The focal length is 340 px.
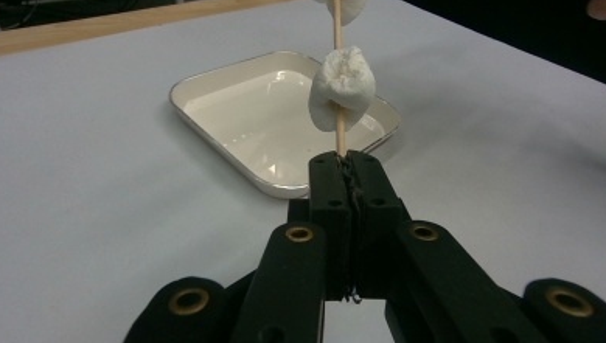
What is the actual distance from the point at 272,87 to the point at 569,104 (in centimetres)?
34.7

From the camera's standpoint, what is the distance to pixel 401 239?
71mm

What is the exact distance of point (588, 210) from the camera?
26.2 cm

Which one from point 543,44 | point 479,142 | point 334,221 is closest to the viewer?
point 334,221

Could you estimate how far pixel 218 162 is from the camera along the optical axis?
0.246 m

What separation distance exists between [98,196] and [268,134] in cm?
12.5

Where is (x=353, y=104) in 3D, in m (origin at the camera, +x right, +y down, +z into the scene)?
(0.018, -0.024, 0.120)

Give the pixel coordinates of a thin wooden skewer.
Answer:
(339, 129)

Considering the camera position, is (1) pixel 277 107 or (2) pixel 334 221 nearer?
(2) pixel 334 221

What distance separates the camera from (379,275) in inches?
3.17

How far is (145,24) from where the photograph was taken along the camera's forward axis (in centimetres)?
43.1

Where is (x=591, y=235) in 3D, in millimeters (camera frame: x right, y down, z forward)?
(213, 47, 243)

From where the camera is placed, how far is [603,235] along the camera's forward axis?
0.804ft

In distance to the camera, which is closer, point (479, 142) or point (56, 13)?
point (479, 142)

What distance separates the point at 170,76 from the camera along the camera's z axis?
316 mm

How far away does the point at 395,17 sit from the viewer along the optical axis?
0.511 metres

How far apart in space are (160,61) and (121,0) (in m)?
1.888

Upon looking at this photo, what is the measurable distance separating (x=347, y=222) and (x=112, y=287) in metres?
0.151
